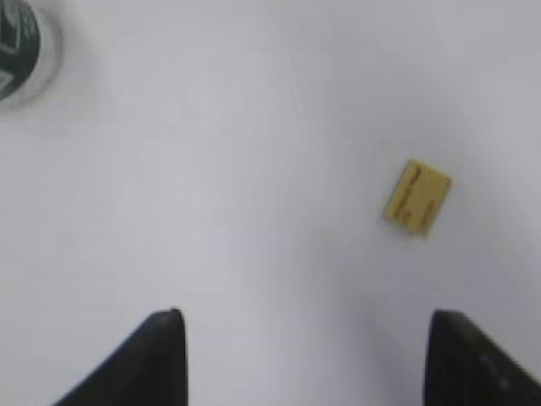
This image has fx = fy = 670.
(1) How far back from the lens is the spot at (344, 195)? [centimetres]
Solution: About 32.0 cm from the camera.
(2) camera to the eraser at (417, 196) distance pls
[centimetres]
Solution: Looks like 30.7 cm.
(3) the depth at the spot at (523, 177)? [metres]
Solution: The spot at (523, 177) sits about 0.315 m away.
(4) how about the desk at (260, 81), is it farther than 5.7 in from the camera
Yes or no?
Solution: yes
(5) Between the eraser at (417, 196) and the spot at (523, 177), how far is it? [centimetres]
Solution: Looks like 5.4 cm.
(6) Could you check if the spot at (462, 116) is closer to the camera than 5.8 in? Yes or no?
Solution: no
